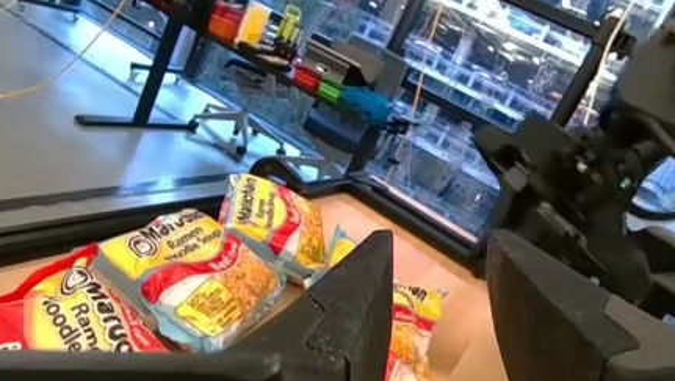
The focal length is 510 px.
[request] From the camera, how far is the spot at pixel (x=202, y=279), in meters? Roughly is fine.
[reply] Roughly 0.38 m.
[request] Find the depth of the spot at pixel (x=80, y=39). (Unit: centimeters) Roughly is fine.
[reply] Roughly 388 cm.
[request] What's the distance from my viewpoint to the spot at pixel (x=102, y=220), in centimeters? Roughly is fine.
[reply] Roughly 44 cm.
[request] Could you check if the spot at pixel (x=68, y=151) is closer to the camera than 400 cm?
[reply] Yes.
